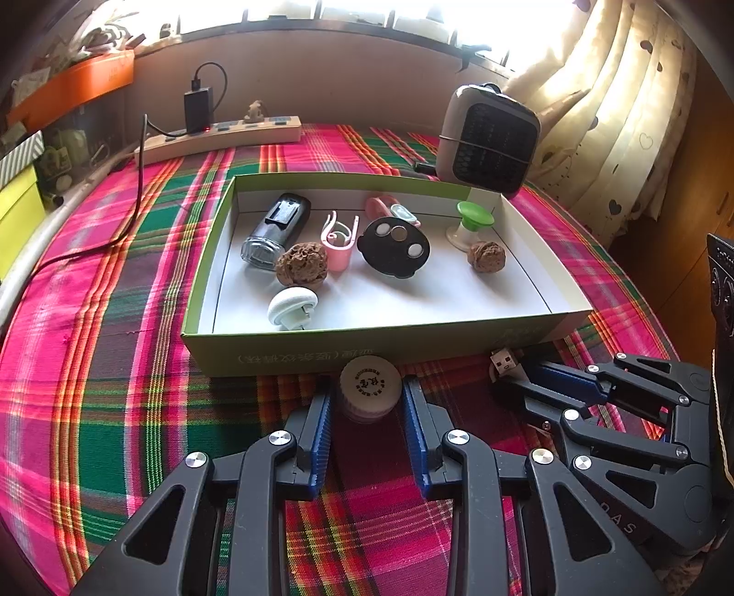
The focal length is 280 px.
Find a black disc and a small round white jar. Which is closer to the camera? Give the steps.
Black disc: at (393, 248), depth ≈ 17.5 cm
Small round white jar: at (370, 388), depth ≈ 11.4 cm
Comparison: 11.4 < 17.5
Closer to the camera: small round white jar
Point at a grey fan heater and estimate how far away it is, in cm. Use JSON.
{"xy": [488, 145], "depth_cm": 25.2}
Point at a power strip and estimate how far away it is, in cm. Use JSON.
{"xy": [220, 135], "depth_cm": 29.1}
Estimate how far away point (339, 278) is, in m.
0.174
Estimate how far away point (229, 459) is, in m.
0.070
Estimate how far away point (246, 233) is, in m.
0.188
